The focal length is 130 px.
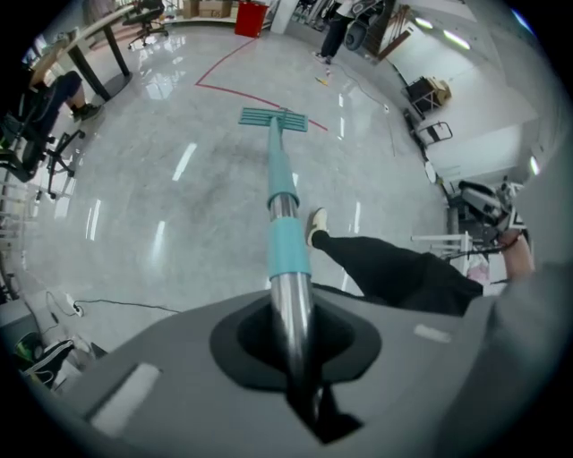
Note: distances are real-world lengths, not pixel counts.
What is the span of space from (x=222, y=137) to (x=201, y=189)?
0.361 meters

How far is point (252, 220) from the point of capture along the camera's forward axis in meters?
0.756

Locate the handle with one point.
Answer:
(287, 241)

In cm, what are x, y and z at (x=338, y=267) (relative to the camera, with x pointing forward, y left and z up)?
(93.3, -38.9, -31.4)

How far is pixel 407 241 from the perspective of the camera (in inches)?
52.49

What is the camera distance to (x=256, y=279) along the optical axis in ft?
2.446

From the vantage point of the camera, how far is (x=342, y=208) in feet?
3.211

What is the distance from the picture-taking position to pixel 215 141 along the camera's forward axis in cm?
69.3

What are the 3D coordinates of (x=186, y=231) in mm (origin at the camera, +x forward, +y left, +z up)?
(629, 536, -31)

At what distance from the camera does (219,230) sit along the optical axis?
69.2 centimetres

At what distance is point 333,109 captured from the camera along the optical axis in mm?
1052

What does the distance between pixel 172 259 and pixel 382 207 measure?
1719 mm

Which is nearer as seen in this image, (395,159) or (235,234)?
(235,234)

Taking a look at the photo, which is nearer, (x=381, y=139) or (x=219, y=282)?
(x=219, y=282)

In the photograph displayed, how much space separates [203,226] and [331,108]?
4.981ft

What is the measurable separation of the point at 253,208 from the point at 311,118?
915 millimetres

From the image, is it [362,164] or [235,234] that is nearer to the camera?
[235,234]

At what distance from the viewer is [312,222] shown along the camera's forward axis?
88.2 cm
